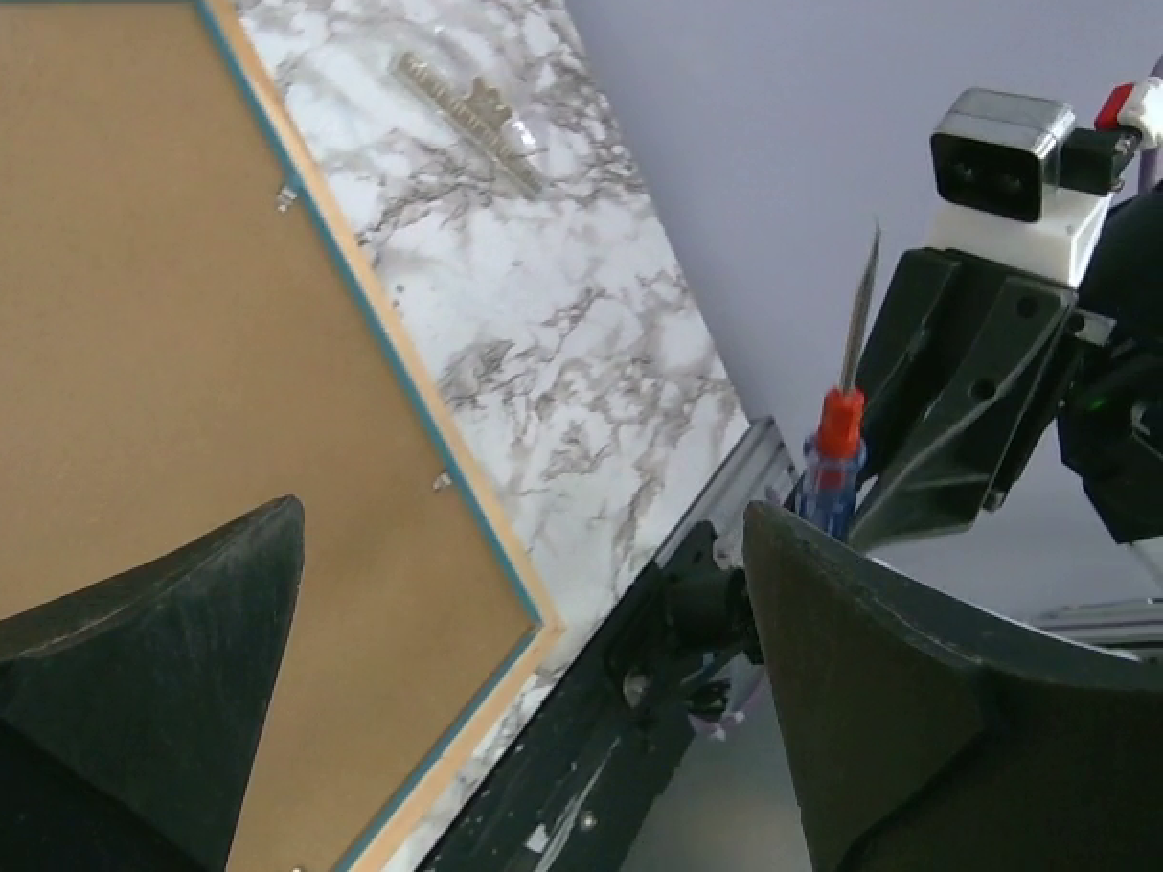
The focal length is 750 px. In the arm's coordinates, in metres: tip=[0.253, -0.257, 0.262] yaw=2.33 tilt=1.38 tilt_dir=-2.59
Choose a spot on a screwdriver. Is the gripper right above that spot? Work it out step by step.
Screwdriver: at (832, 449)
Going straight down, the gripper lands at: (98, 632)
Error right in the picture ~ 0.135 m
Error up in the picture ~ 0.051 m
Picture right, in the arm's axes = (cos(yaw), sin(yaw)) = (cos(2.33), sin(2.33)) = (-0.688, 0.725)
Picture up, in the arm's axes = (-sin(yaw), cos(yaw)) = (-0.725, -0.688)
Move = error right * picture right + error up * picture up = 0.135 * (-0.688, 0.725) + 0.051 * (-0.725, -0.688) = (-0.130, 0.063) m
Target = tip + move = (0.253, -0.257) + (-0.130, 0.063) = (0.123, -0.194) m
Distance to move = sqrt((-0.130)**2 + 0.063**2) = 0.144 m
Lined up (within 0.02 m)? 0.144 >= 0.02, so no
